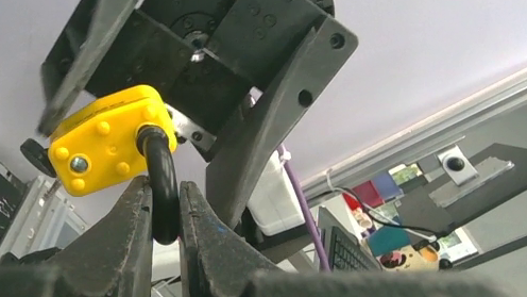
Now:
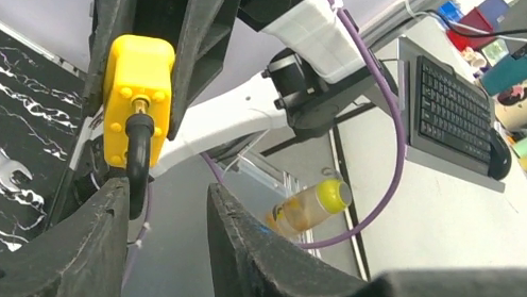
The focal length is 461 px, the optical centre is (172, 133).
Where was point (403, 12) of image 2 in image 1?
[324, 184]
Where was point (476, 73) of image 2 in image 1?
[363, 233]
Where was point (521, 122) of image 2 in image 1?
hidden
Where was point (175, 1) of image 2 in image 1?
moved
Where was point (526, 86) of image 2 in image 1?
[403, 253]
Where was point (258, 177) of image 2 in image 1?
out of view
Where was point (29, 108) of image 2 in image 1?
out of view
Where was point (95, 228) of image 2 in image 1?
on the gripper
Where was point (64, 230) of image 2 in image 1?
on the gripper
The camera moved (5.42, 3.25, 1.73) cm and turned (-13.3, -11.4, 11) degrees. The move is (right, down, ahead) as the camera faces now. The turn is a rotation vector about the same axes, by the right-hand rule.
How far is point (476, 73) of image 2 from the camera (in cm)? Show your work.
Same point in image 1: (363, 233)
Lens distortion: small
Corrected for the turn = (363, 233) rotated by (13.3, 11.4, -11) degrees = (485, 79)
Disparity in x = 485 - 476 = 9 px, too small to triangulate
Depth by eye ≈ 289.2 cm
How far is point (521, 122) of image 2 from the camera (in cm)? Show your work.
Same point in image 1: hidden, so can't triangulate
Depth by eye ≈ 247.6 cm
